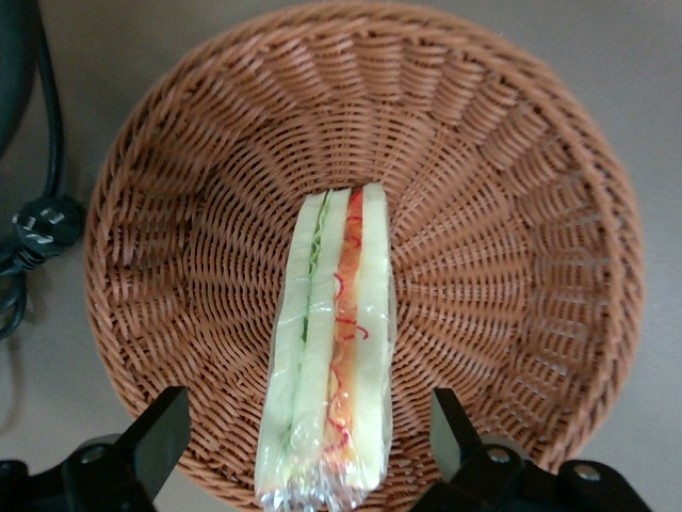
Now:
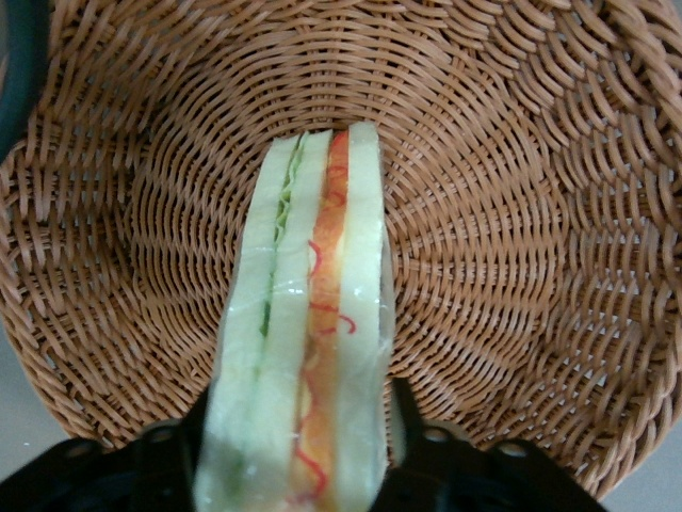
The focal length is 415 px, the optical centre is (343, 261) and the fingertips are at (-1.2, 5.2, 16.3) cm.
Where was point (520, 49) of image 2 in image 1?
[485, 127]
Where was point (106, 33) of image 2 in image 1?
[181, 127]
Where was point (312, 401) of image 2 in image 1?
[338, 384]
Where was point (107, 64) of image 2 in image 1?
[179, 147]
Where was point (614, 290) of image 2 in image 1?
[568, 301]
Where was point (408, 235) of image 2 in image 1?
[409, 265]
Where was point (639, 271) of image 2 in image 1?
[583, 286]
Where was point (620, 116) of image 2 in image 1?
[558, 175]
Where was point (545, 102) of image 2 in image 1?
[506, 163]
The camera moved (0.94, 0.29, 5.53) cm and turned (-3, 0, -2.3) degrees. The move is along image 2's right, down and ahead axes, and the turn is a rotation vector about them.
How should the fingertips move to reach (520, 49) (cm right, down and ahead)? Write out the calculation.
Same point in image 1: (485, 127)
Lens distortion: small
Without the rotation = (485, 127) rotated by (3, 0, 2.3) degrees = (493, 109)
Disparity in y = 109 - 49 = 60 px
Pixels from centre = 109 - 261 = -152 px
Depth = (focal length · move down - pixels from centre · move ahead) / disparity = (415 · 0.29 - (-152) · 5.53) / 60 = (120.35 - (-840.56)) / 60 = 960.91 / 60 = 16.0 cm
Right of the camera = (x - centre x) · depth / focal length = (520 - 343) · 16.0 / 415 = 6.8 cm
Down from the camera = (y - centre y) · depth / focal length = (49 - 261) · 16.0 / 415 = -8.2 cm
Offset = (right, down, depth) - fingertips = (6.8, -8.2, 16.0) - (-1.2, 5.2, 16.3) = (8.0, -13.4, -0.3) cm
Between the fingers? no
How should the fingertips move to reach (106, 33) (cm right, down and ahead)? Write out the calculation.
Same point in image 1: (181, 127)
Lens distortion: small
Without the rotation = (181, 127) rotated by (3, 0, 2.3) degrees = (184, 96)
Disparity in x = 184 - 106 = 78 px
Pixels from centre = 184 - 343 = -159 px
Depth = (focal length · move right - pixels from centre · move ahead) / disparity = (415 · 0.94 - (-159) · 5.53) / 78 = (390.1 - (-879.27)) / 78 = 1269.37 / 78 = 16.3 cm
Right of the camera = (x - centre x) · depth / focal length = (106 - 343) · 16.3 / 415 = -9.3 cm
Down from the camera = (y - centre y) · depth / focal length = (33 - 261) · 16.3 / 415 = -9.0 cm
Offset = (right, down, depth) - fingertips = (-9.3, -9.0, 16.3) - (-1.2, 5.2, 16.3) = (-8.1, -14.2, 0.0) cm
Between the fingers? no
